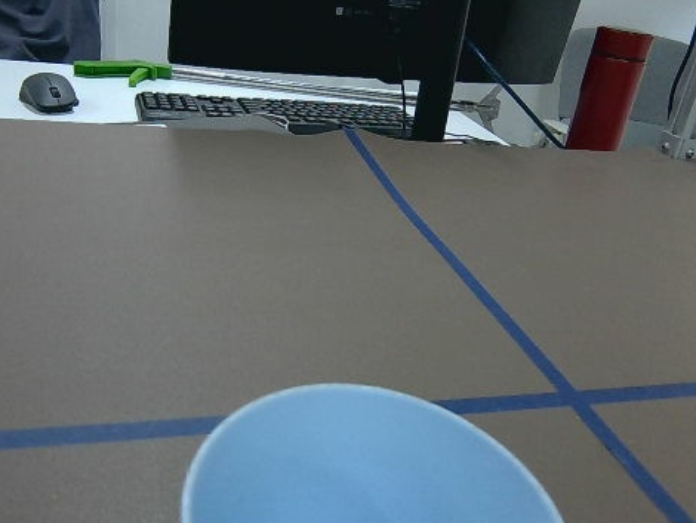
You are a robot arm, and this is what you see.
Of the surface at <168, 89> and the surface at <588, 473>, the more distant from the viewpoint is the surface at <168, 89>.
The surface at <520, 255> has a depth from the camera of 18 in.
The distance from the camera to the surface at <92, 111> is 38 in.
The surface at <270, 137> is at a depth of 25 in.
In camera coordinates, the surface at <213, 104> has a depth of 40 in.
Measured in 3D, the distance from the surface at <270, 137> to the surface at <588, 473> is 17 in.
